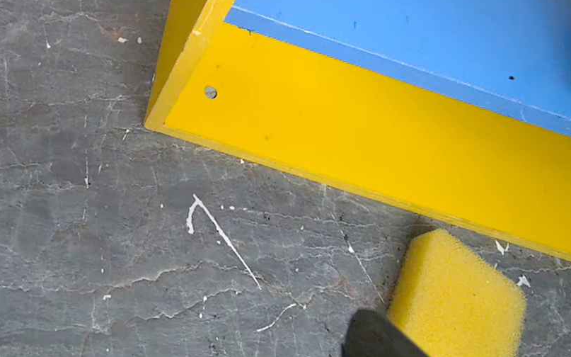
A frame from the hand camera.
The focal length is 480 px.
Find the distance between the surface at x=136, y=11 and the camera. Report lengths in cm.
36
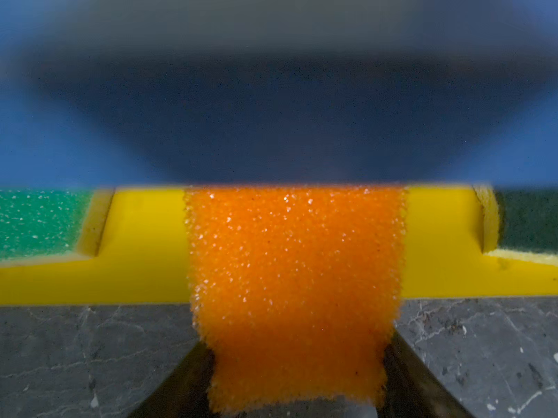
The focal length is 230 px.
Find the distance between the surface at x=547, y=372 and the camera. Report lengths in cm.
12
